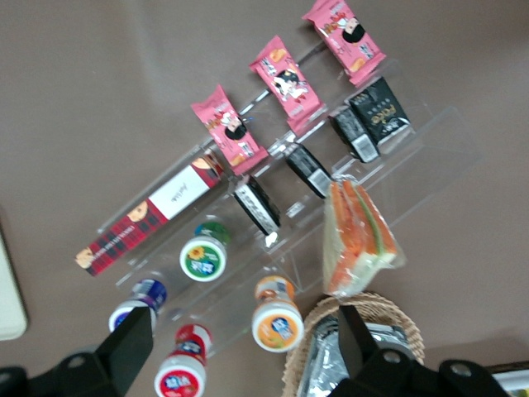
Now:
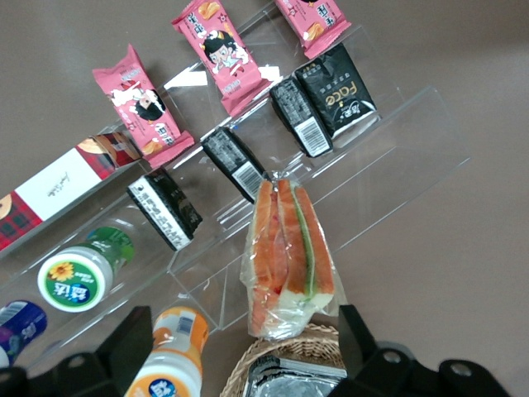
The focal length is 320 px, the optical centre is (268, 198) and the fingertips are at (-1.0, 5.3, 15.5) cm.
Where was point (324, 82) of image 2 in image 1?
[370, 106]
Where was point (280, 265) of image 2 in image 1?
[358, 238]
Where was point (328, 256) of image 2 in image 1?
[388, 231]
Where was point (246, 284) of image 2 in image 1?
[329, 255]
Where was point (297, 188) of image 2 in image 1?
[358, 186]
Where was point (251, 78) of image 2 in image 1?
[311, 103]
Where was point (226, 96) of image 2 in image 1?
[292, 118]
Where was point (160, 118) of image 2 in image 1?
[243, 138]
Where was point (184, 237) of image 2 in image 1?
[274, 226]
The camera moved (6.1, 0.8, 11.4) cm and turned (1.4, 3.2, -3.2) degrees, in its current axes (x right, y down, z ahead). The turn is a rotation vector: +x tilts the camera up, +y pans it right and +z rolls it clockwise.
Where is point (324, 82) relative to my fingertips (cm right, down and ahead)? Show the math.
Same point in image 1: (370, 106)
Lens distortion: small
Corrected for the turn = (370, 106) rotated by (-1.4, -3.2, 3.2) degrees = (355, 121)
Disparity in y = 121 - 82 = 39 px
Pixels from centre = 121 - 198 = -77 px
Depth = (focal length * move down - pixels from centre * move ahead) / disparity = (320 * 0.8 - (-77) * 11.4) / 39 = (256 - (-877.8)) / 39 = 1133.8 / 39 = 29.1 cm
Right of the camera ≈ 5.1 cm
Down from the camera ≈ -10.7 cm
From the fingertips = (right, down, depth) - fingertips = (5.1, -10.7, 29.1) - (-1.0, 5.3, 15.5) = (6.1, -16.0, 13.6) cm
If I closed now, would that point be between the fingertips? no
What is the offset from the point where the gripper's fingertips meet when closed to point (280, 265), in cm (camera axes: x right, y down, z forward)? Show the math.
Same point in image 1: (358, 238)
Lens distortion: small
Corrected for the turn = (358, 238) rotated by (-1.4, -3.2, 3.2) degrees = (337, 250)
Disparity in x = 337 - 280 = 57 px
Pixels from centre = 337 - 268 = 69 px
Depth = (focal length * move right - pixels from centre * move ahead) / disparity = (320 * 6.1 - 69 * 11.4) / 57 = (1952 - 786.6) / 57 = 1165.4 / 57 = 20.4 cm
Right of the camera = (x - centre x) * depth / focal length = (280 - 268) * 20.4 / 320 = 0.8 cm
Down from the camera = (y - centre y) * depth / focal length = (265 - 198) * 20.4 / 320 = 4.3 cm
From the fingertips = (right, down, depth) - fingertips = (0.8, 4.3, 20.4) - (-1.0, 5.3, 15.5) = (1.8, -1.0, 4.9) cm
If I closed now, would that point be between the fingertips? no
